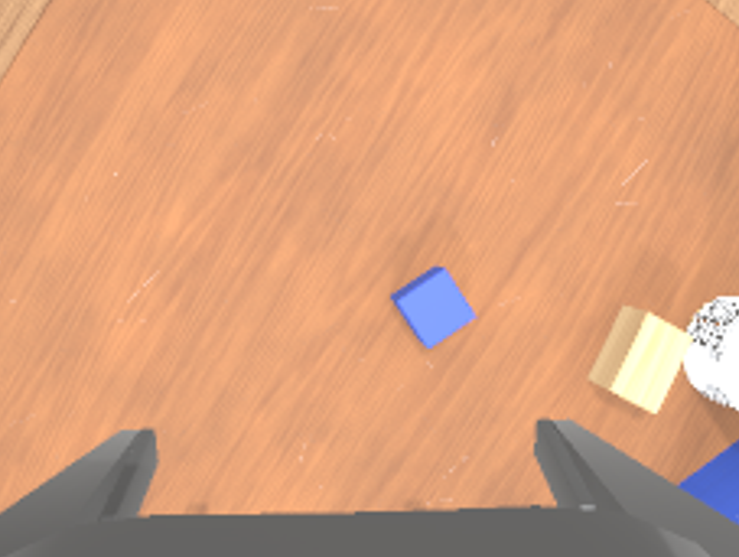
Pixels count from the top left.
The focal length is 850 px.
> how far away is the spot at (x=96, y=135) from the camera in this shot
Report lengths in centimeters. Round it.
Roughly 37 centimeters from the viewpoint.
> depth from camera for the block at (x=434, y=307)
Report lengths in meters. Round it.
Somewhere near 0.36 meters.
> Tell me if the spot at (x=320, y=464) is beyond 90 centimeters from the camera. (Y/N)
N
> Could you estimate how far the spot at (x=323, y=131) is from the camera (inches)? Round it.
It's about 15 inches away.
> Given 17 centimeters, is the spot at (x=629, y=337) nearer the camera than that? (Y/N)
N
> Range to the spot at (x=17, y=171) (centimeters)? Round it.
Close to 37 centimeters.
